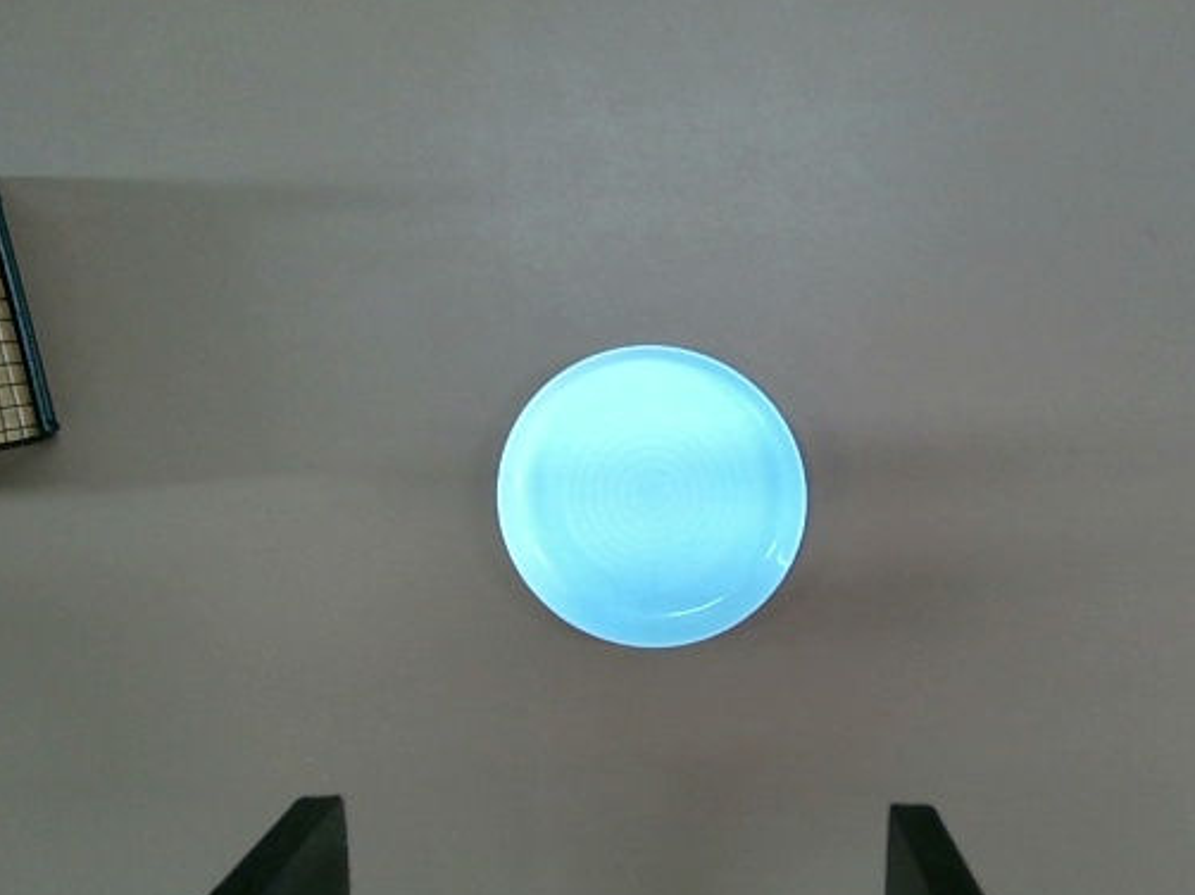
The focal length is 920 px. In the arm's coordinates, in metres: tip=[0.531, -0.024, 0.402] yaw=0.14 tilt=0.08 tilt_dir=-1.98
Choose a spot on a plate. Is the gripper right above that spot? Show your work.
Plate: pixel (651, 486)
Going straight down, the gripper lands at: (691, 466)
Error right in the picture: about -0.025 m
Error up in the picture: about -0.013 m
Picture right, in the arm's axes = (cos(yaw), sin(yaw)) = (cos(0.14), sin(0.14)) = (0.990, 0.140)
Picture up, in the arm's axes = (-sin(yaw), cos(yaw)) = (-0.140, 0.990)
Move = error right * picture right + error up * picture up = -0.025 * (0.990, 0.140) + (-0.013) * (-0.140, 0.990) = (-0.023, -0.016) m
Goal = tip + move = (0.531, -0.024) + (-0.023, -0.016) = (0.508, -0.040) m
Length of the move = sqrt((-0.023)^2 + (-0.016)^2) = 0.028 m
Lined up (within 0.02 m)? 0.028 >= 0.02, so no
